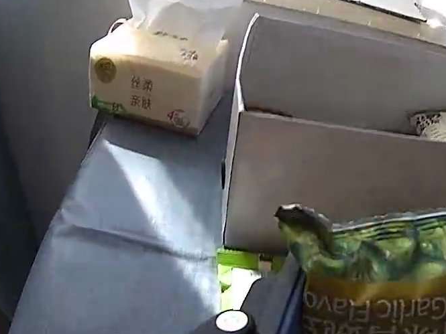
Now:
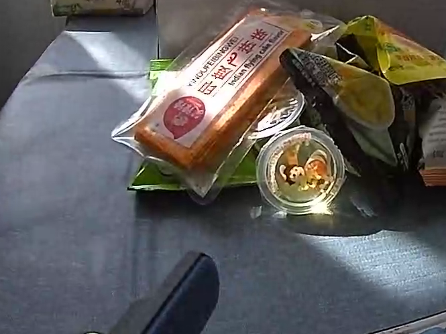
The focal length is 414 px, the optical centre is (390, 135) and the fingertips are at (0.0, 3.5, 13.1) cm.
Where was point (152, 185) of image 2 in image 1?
out of view
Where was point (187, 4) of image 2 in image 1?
[259, 182]
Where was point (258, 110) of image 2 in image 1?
out of view
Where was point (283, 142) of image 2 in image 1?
out of view
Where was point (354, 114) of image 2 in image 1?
out of view
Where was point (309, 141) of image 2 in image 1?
out of view
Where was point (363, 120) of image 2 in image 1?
out of view
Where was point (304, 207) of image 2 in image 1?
out of view
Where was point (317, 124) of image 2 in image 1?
out of view
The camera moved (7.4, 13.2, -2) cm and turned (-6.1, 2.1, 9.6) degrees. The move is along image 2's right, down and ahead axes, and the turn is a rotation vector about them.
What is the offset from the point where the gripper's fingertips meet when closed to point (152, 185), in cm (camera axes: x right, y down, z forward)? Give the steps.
Match in image 1: out of view, so can't triangulate
Depth ~ 19.4 cm
Right of the camera ~ -12.8 cm
Down from the camera ~ 2.7 cm
Offset = (right, down, depth) - fingertips = (-12.8, 2.7, 19.4) - (0.0, 3.5, 13.1) = (-12.8, -0.8, 6.3) cm
If I closed now, would that point be between the fingertips? no
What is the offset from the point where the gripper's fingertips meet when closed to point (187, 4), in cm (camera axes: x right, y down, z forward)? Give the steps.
Match in image 1: (259, 182)
Lens distortion: too large to triangulate
Depth ~ 29.1 cm
Right of the camera ~ -16.3 cm
Down from the camera ~ -10.6 cm
Offset = (right, down, depth) - fingertips = (-16.3, -10.6, 29.1) - (0.0, 3.5, 13.1) = (-16.3, -14.1, 16.0) cm
If I closed now, would that point be between the fingertips? no
